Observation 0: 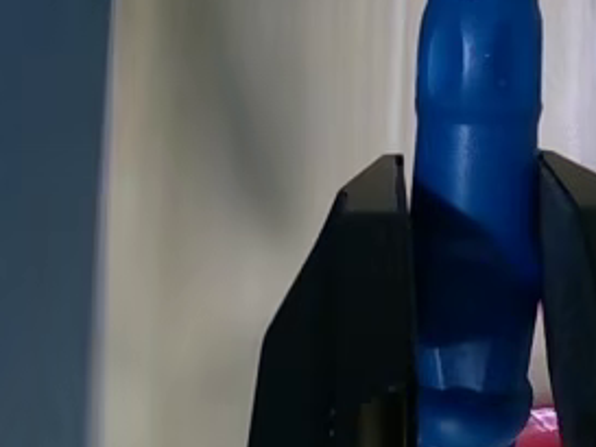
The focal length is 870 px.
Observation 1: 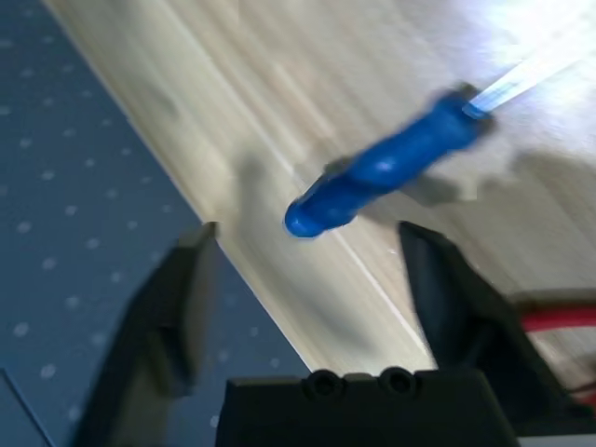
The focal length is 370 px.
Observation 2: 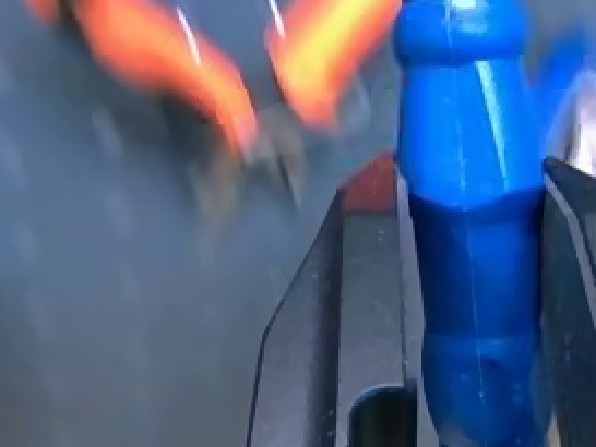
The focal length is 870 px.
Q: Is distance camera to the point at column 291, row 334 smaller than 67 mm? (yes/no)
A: No.
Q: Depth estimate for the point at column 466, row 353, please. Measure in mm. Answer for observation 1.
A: 87
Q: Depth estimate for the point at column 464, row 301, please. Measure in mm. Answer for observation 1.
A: 86
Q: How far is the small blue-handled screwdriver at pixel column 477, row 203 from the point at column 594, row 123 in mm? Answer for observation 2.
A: 184
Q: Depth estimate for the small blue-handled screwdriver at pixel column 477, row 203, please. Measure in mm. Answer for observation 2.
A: 111
